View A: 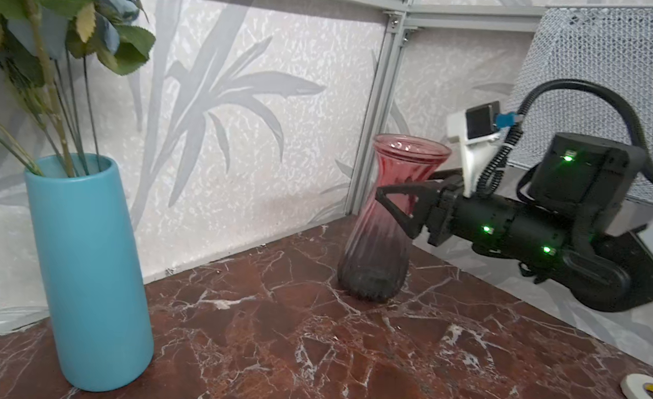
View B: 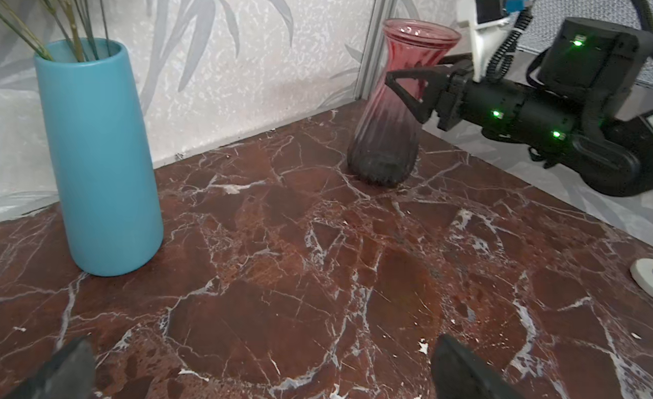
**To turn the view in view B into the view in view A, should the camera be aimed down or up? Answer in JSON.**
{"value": "up"}

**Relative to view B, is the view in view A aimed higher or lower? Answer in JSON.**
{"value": "higher"}

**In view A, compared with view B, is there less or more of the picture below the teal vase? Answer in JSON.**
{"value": "less"}

